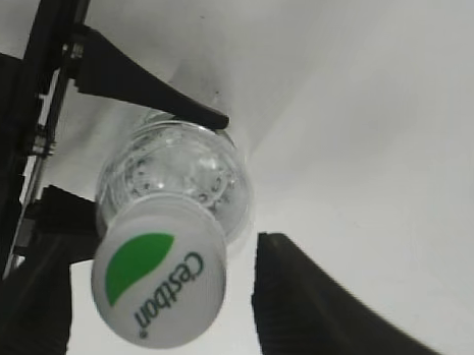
(1) Between the bottle at <164, 307> and the white cap at <158, 275>, what's the distance in cm? Tell me briefly.
Solution: The straight-line distance between the bottle at <164, 307> and the white cap at <158, 275> is 0.7 centimeters.
(2) Is the white cap's width under 6 centimeters? Answer yes or no.
Solution: Yes.
